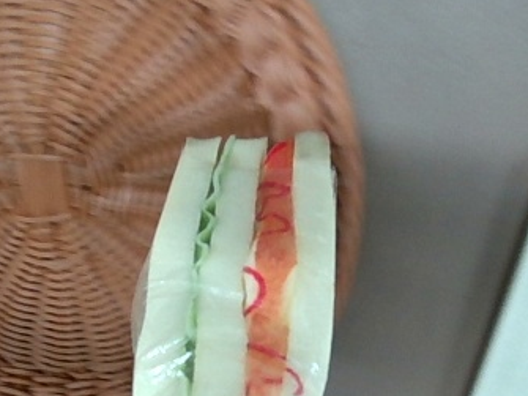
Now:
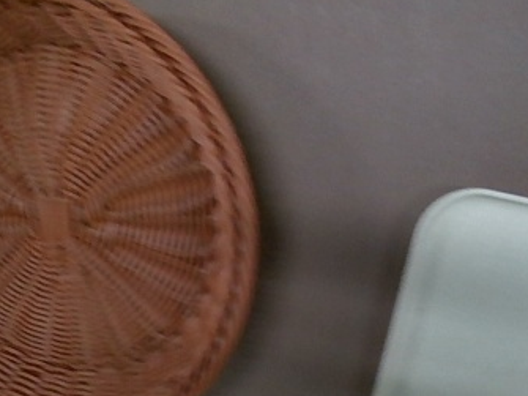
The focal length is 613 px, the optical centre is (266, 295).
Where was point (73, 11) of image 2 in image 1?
out of view
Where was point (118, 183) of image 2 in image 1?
[136, 132]
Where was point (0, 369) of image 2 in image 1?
out of view
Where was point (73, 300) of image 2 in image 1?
[73, 292]
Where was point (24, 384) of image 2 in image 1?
out of view
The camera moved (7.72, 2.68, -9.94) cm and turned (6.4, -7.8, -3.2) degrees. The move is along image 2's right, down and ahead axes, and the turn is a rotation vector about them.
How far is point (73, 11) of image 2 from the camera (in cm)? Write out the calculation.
Same point in image 1: out of view, so can't triangulate
Depth ~ 33.2 cm
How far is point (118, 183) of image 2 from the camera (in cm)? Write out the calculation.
Same point in image 1: (136, 132)
Lens distortion: small
Without the rotation = (136, 132) rotated by (-6.4, 7.8, 3.2) degrees = (230, 201)
Shift in x = 230 - 118 = 112 px
Pixels from centre = 230 - 266 = -36 px
Depth = (focal length * move right - pixels from centre * move ahead) / shift = (613 * 7.72 - (-36) * (-9.94)) / 112 = (4732.36 - 357.84) / 112 = 4374.52 / 112 = 39.1 cm
